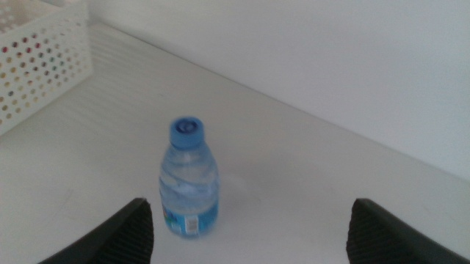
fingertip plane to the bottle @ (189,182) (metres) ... 0.182
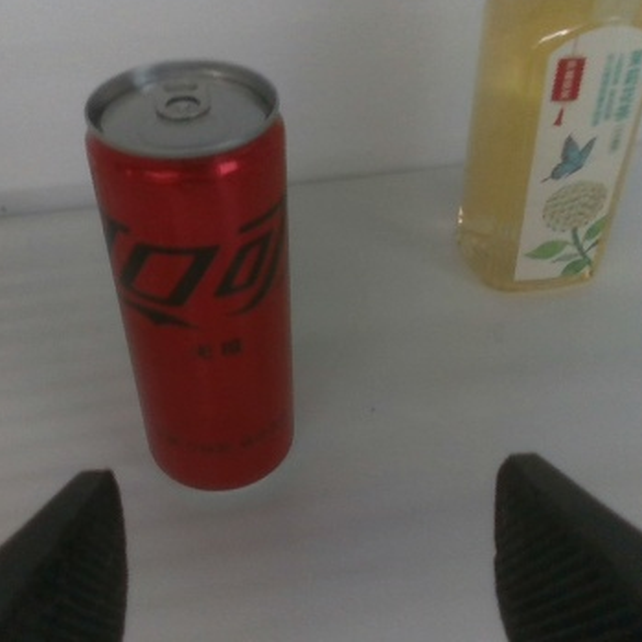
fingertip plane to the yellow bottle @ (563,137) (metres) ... 0.231
